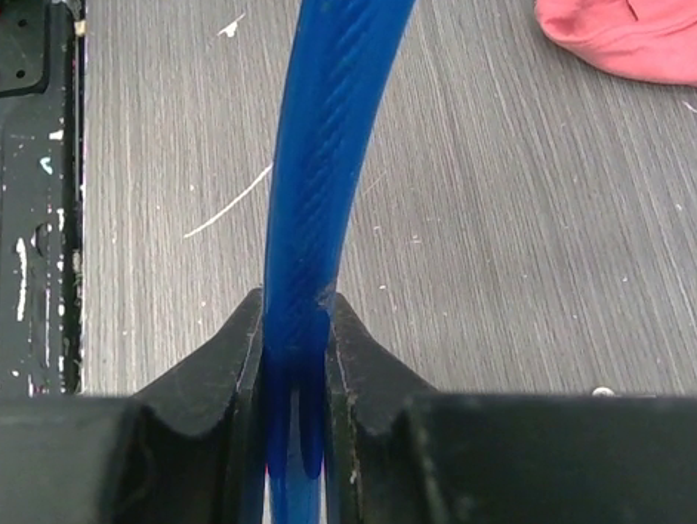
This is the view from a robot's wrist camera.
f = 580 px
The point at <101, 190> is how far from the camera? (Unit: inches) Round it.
The depth is 14 in.
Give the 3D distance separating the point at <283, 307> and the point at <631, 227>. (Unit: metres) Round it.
roughly 0.29 m
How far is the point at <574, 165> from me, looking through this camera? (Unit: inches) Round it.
About 14 in from the camera.
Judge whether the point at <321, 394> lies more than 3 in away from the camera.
yep
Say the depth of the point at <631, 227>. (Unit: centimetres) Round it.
The point at <631, 227> sits about 33 cm away.
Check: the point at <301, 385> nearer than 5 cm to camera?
nope
